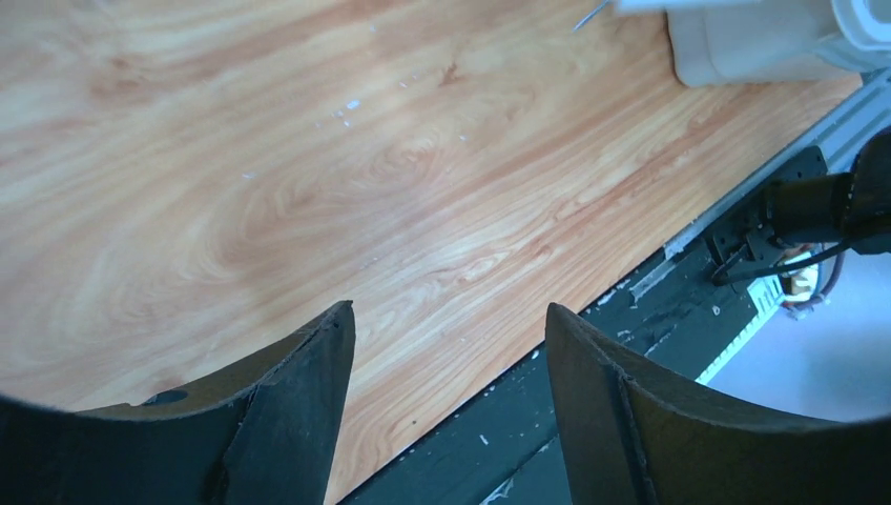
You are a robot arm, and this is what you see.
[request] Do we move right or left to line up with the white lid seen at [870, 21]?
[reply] right
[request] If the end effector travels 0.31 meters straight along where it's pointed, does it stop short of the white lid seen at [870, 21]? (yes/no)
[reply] No.
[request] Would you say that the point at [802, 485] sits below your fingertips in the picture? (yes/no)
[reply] Yes.
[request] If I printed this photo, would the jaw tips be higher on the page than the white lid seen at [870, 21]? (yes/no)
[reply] No.
